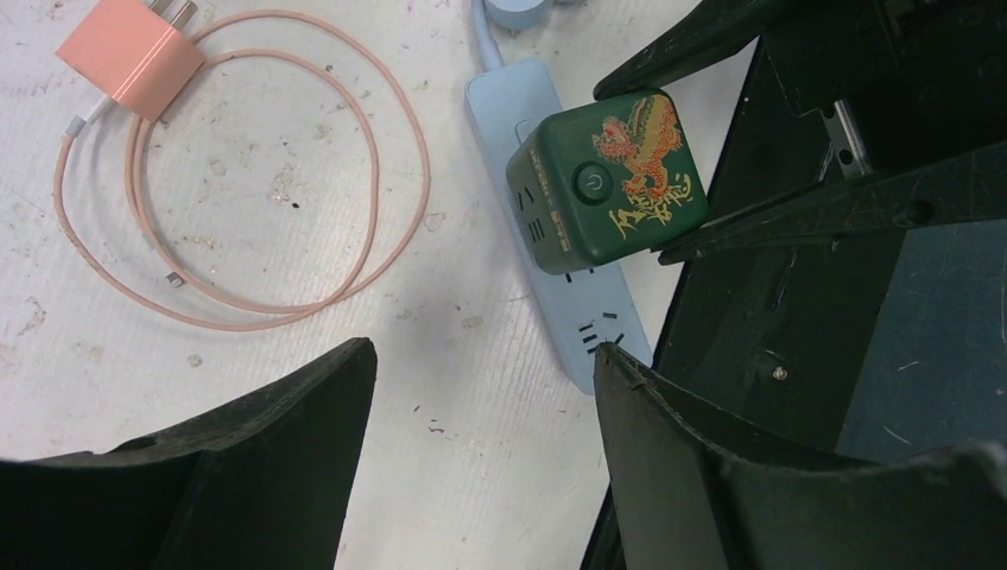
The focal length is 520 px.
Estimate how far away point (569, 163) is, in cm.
17.8
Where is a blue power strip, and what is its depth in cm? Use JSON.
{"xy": [586, 299], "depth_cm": 26.7}
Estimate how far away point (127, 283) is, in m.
0.26
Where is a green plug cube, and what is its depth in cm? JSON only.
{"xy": [602, 177], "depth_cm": 17.8}
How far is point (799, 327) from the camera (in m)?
0.31
